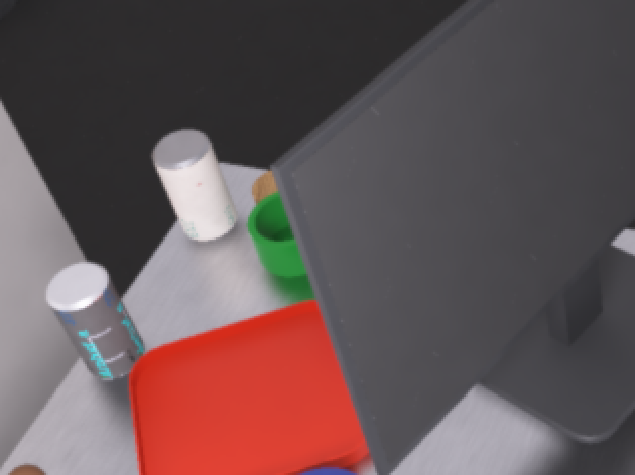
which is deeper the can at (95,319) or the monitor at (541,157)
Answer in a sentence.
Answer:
Comparing the monitor at (541,157) and the can at (95,319), the more distant object is the can.
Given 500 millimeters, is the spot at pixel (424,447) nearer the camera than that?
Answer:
no
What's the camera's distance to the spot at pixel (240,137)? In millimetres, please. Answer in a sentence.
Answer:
The spot at pixel (240,137) is at a depth of 2980 millimeters.
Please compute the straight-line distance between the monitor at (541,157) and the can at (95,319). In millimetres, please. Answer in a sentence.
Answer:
distance from the monitor at (541,157) to the can at (95,319) is roughly 504 millimeters
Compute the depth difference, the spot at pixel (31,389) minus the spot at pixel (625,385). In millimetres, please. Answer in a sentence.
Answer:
The spot at pixel (31,389) is farther from the camera than the spot at pixel (625,385) by 681 millimeters.
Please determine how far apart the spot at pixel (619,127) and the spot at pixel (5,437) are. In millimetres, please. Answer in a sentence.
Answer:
Between the spot at pixel (619,127) and the spot at pixel (5,437), the distance is 1095 millimeters.
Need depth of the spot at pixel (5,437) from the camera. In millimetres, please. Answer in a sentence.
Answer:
Seen from the camera, the spot at pixel (5,437) lies at a depth of 1773 millimeters.
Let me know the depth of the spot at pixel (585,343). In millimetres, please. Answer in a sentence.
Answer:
Measured from the camera, the spot at pixel (585,343) is 1173 millimeters away.
